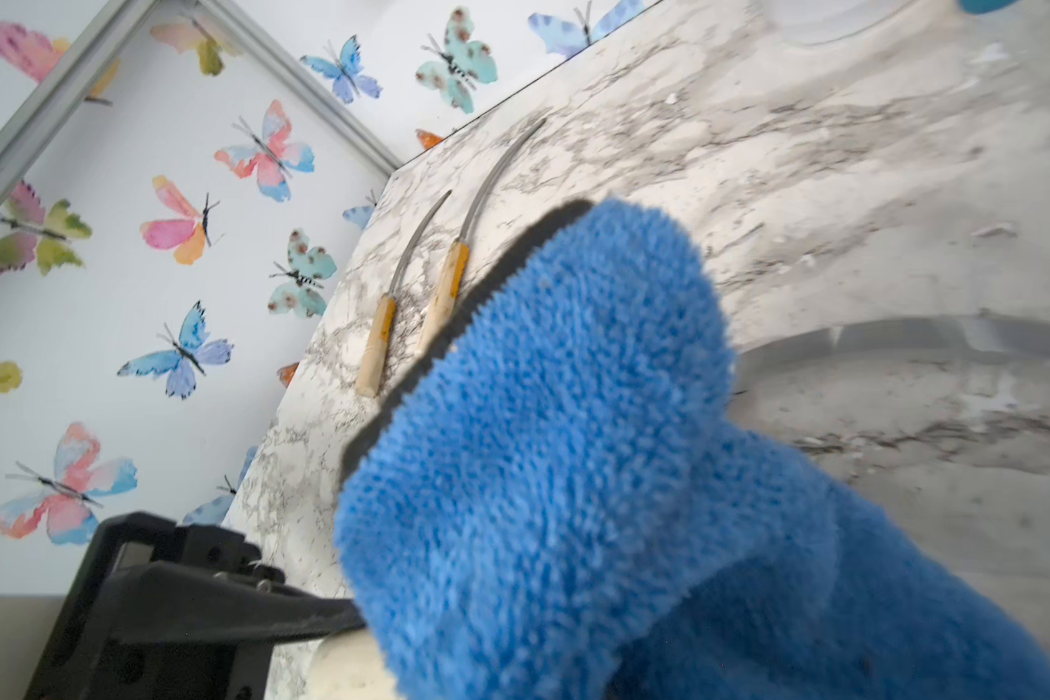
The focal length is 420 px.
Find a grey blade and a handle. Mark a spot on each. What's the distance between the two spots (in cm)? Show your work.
Grey blade: pixel (510, 154), depth: about 48.1 cm
Handle: pixel (368, 380), depth: about 45.1 cm
Difference in the image plane: about 28.6 cm
Depth difference = 48.1 - 45.1 = 3.0 cm
Straight-line distance = sqrt(difference in the image plane^2 + depth difference^2) = sqrt(28.6^2 + 3.0^2) = 28.8 cm
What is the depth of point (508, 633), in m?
0.048
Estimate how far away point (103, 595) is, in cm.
12.8
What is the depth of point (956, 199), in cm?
17.7
